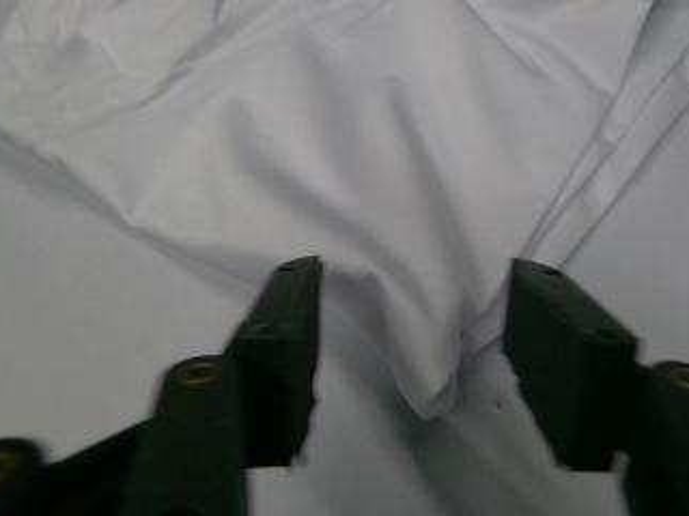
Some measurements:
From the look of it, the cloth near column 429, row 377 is 9 cm from the camera.
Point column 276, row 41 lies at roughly 18 cm from the camera.
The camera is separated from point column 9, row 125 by 17 cm.
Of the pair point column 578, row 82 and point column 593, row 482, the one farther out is point column 578, row 82.
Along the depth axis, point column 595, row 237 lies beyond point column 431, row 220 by 3 cm.
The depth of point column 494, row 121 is 16 cm.
